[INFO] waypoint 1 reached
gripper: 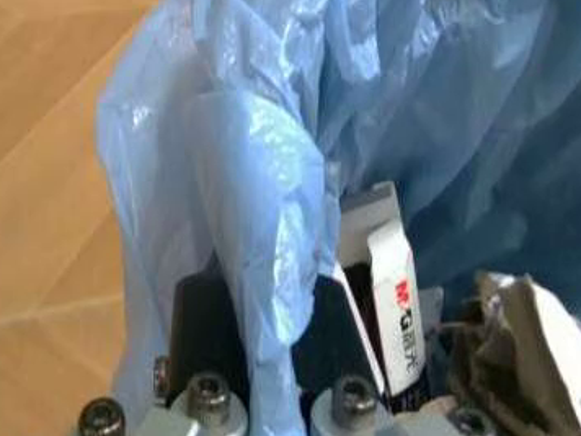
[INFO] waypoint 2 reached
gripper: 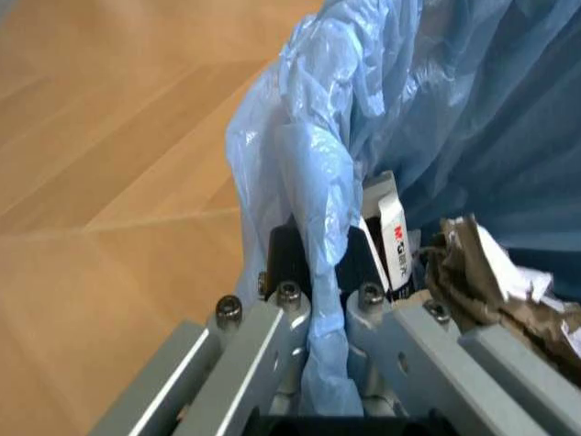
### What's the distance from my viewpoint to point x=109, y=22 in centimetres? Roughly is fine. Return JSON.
{"estimate_cm": 95}

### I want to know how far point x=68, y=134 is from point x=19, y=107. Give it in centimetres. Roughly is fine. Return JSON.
{"estimate_cm": 17}

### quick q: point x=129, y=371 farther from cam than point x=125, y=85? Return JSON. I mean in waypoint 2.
{"estimate": false}

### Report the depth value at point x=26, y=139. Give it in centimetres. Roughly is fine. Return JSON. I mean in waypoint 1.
{"estimate_cm": 62}

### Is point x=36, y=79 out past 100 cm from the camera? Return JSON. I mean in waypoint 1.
{"estimate": false}

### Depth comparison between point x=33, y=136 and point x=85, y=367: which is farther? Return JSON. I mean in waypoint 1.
{"estimate": "point x=33, y=136"}

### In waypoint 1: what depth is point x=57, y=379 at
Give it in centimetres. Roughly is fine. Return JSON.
{"estimate_cm": 47}

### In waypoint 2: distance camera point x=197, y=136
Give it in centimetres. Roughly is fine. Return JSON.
{"estimate_cm": 69}

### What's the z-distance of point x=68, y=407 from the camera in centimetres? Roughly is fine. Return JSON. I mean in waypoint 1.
{"estimate_cm": 46}

